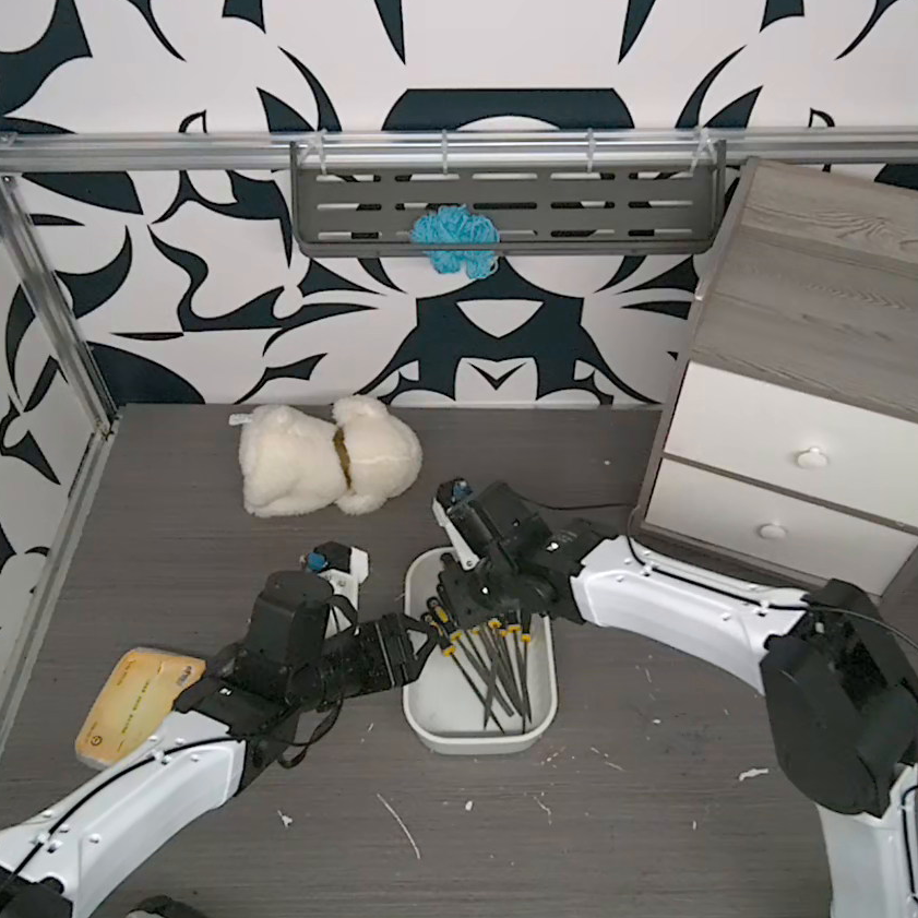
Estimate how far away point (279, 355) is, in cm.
118.5
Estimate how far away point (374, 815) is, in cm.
86.1
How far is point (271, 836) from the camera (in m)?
0.854
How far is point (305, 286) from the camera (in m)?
1.107
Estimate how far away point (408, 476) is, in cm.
107.6
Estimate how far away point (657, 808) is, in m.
0.861
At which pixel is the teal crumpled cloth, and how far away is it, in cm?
(445, 224), 92.3 cm
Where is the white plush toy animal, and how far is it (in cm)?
(293, 462), 101.0 cm
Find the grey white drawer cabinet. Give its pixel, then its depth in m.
(854, 365), 0.832 m
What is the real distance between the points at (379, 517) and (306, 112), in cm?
48.9
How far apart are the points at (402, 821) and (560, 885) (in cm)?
17.1
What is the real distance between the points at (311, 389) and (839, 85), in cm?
77.6
